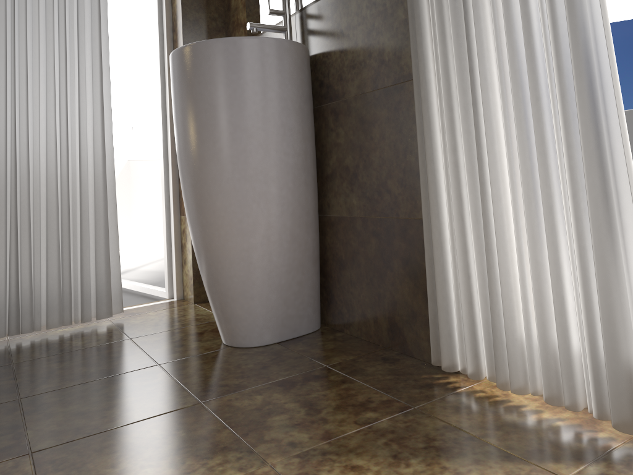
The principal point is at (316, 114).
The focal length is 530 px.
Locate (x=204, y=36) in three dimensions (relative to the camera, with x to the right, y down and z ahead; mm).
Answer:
(-501, -352, 2398)

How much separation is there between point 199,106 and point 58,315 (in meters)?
0.99

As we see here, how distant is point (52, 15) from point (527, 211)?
182cm

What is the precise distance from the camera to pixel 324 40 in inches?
68.6

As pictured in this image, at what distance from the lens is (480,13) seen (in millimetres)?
1151

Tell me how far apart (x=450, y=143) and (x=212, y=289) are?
84cm

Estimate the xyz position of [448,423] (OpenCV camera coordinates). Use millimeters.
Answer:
(250, 585, 1011)

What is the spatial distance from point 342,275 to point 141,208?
134cm

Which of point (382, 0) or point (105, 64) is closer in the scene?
point (382, 0)

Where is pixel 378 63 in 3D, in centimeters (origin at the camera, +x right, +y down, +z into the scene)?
(18, -14, 151)

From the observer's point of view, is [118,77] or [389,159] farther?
[118,77]

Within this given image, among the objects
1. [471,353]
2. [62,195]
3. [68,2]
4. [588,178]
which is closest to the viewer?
[588,178]

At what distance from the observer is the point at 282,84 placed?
158cm

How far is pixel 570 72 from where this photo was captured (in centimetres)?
99

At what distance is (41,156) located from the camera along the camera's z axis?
198 cm

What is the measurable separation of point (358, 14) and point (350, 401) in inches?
40.0

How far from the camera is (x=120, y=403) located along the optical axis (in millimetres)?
1219

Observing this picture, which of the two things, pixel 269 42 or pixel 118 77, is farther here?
pixel 118 77

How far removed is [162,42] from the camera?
2.50m

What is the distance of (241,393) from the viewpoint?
123 centimetres

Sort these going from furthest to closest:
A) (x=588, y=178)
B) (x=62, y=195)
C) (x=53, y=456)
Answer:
1. (x=62, y=195)
2. (x=53, y=456)
3. (x=588, y=178)

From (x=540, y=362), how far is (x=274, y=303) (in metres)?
0.78

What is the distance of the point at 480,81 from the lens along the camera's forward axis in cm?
114
